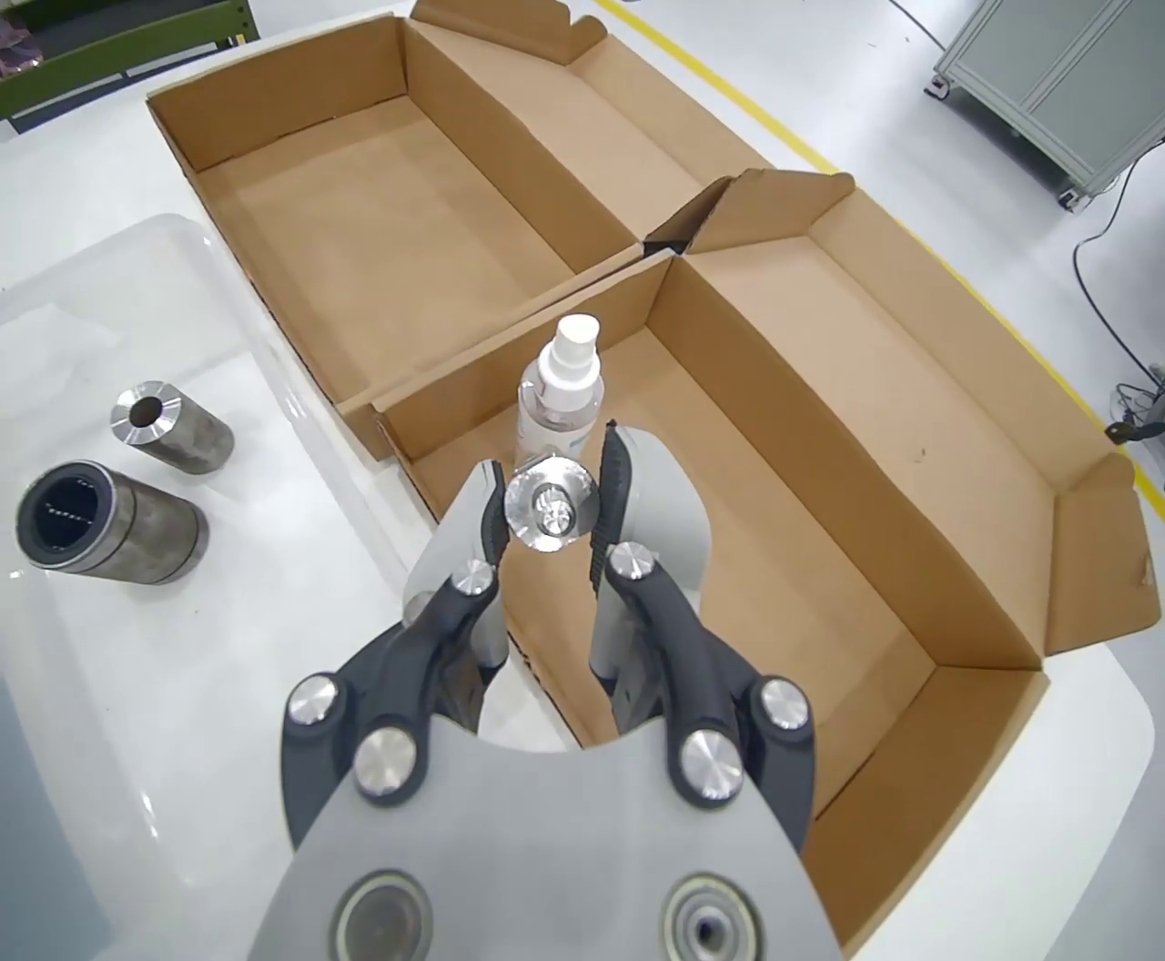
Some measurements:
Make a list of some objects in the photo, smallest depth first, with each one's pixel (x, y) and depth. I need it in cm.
clear spray bottle: [561, 391], 17.8 cm
hollow metal cylinder: [154, 418], 22.8 cm
open cardboard box: [908, 513], 23.6 cm
open cardboard box: [399, 195], 35.0 cm

